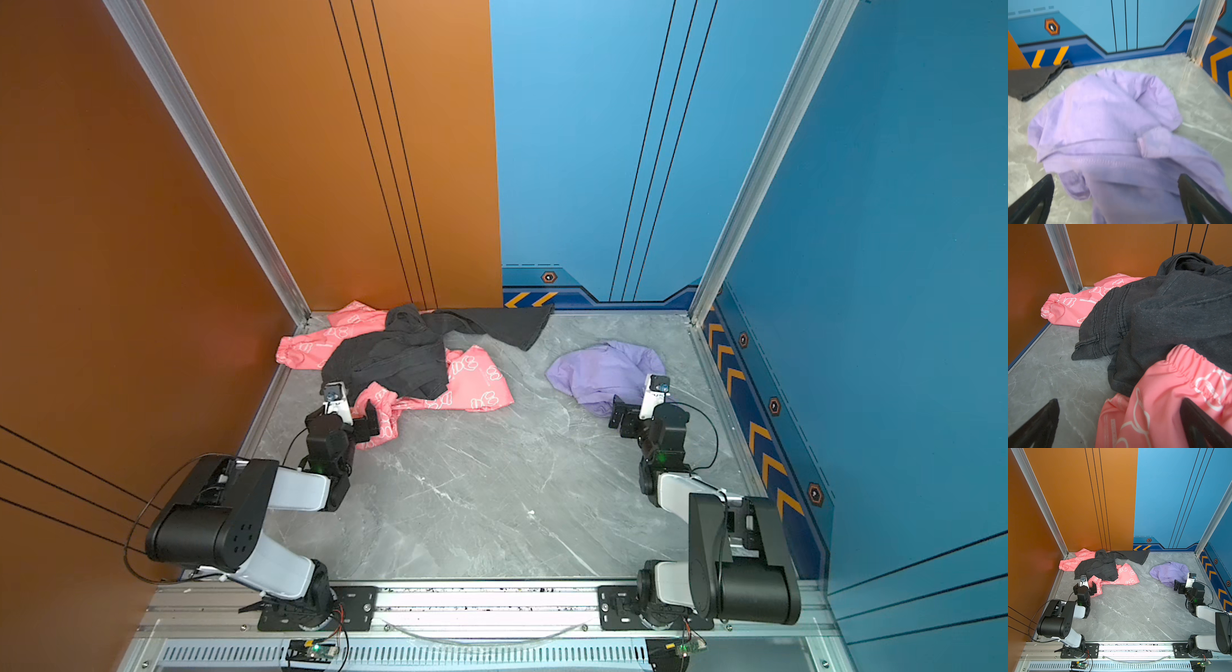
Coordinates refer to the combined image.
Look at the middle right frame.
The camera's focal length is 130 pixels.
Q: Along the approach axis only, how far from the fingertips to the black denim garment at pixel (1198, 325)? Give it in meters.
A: Something like 0.047m.
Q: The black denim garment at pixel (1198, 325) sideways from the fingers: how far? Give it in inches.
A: I'd say 2.9in to the right.
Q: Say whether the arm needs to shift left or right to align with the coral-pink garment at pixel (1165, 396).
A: Confirmed: right.
